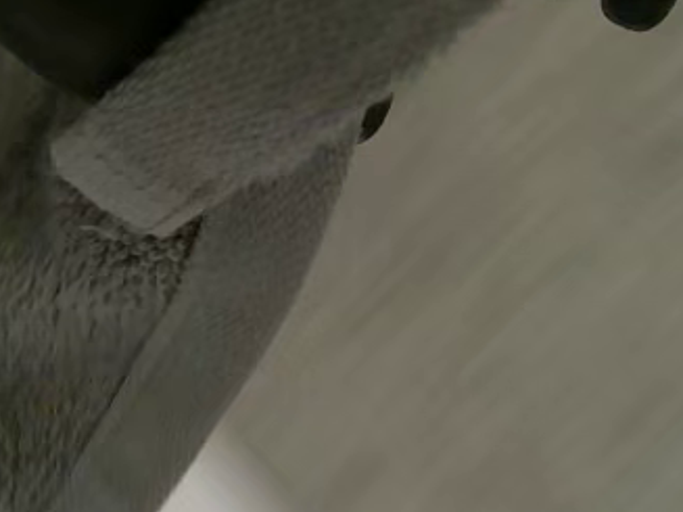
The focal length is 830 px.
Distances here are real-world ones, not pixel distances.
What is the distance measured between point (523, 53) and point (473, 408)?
24.9 cm

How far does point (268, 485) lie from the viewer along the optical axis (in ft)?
2.074

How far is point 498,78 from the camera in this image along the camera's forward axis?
1.894ft

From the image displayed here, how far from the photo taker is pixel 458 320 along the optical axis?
583 millimetres

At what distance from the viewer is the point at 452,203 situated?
0.587 meters

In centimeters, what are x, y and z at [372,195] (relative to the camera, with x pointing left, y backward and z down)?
(-2.3, -60.9, -4.5)

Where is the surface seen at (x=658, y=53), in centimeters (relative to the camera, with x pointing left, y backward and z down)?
(-20.8, -53.8, -13.3)

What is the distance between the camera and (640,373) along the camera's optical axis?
538mm

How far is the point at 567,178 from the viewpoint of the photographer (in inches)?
21.97

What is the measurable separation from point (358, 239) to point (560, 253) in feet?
0.478

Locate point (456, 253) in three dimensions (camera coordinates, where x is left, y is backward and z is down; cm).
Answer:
(-8.1, -58.5, -0.2)

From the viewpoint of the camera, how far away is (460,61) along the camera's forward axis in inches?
23.17

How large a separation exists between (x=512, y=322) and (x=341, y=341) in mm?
127

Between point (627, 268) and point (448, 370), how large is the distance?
0.458ft

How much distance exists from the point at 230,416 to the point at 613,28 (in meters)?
0.399

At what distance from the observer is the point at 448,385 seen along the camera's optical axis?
1.919 feet

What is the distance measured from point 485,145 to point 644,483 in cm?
24.4

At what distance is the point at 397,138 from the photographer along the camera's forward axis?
0.604 m
